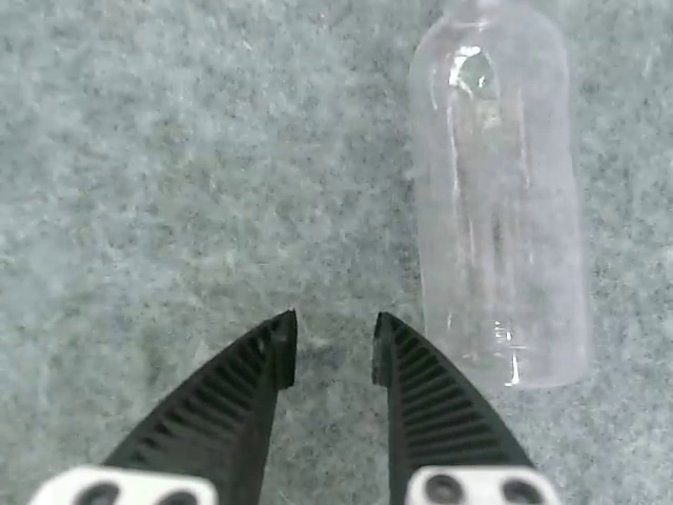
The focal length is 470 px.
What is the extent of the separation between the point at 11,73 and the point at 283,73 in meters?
0.070

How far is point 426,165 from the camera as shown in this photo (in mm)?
146

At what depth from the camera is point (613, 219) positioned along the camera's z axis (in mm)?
162

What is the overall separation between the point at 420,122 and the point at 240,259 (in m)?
0.069

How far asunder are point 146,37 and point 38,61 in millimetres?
28

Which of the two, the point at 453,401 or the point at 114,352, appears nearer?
the point at 453,401

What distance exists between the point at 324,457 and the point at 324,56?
0.117 metres

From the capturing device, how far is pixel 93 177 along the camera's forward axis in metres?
0.124

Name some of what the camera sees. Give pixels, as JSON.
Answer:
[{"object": "clear bottle", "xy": [495, 210]}]

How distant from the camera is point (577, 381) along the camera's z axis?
0.511 feet

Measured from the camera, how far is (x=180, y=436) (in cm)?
8.7

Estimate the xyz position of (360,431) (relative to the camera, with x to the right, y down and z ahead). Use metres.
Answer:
(0.004, 0.051, 0.136)

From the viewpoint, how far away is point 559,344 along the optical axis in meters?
0.154

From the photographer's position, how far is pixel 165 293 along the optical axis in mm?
126

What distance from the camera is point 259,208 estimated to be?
0.134 meters

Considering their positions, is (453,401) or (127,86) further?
(127,86)

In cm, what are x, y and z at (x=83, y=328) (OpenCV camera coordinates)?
(-6.7, 1.9, 12.1)
